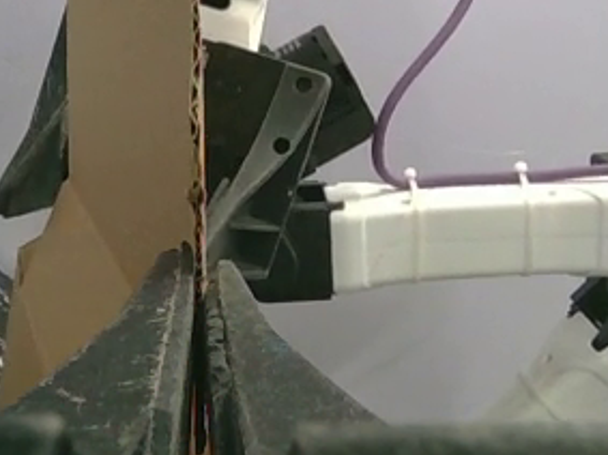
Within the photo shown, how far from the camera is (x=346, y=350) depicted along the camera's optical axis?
2.889ft

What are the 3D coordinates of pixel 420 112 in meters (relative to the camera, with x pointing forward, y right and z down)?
(0.807, 0.108, -0.109)

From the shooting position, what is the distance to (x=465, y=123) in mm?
812

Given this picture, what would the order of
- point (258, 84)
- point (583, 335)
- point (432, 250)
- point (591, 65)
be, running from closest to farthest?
point (258, 84) < point (432, 250) < point (583, 335) < point (591, 65)

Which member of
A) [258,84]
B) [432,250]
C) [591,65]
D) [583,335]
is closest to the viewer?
[258,84]

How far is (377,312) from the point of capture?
86.9 cm

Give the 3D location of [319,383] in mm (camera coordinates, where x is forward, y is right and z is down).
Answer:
(90, 1, 16)

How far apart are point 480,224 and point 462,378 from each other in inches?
16.65

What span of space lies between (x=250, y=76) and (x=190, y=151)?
255 millimetres

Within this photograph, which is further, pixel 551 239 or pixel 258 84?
pixel 551 239

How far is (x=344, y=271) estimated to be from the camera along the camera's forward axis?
48.9cm

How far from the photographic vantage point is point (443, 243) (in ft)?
1.642

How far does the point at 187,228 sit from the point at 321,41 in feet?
1.124

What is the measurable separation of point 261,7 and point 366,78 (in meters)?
0.389

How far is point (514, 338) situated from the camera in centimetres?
88.0

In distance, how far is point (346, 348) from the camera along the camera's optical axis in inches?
34.63

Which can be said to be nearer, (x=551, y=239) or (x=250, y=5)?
(x=250, y=5)

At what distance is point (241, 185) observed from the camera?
14.10 inches

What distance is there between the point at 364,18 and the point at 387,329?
312mm

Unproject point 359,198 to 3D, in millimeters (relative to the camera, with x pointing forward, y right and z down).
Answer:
(502, 32, -18)

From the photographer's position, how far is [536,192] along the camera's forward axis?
1.673 feet

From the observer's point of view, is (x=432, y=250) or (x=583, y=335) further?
(x=583, y=335)

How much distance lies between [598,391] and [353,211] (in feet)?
0.623
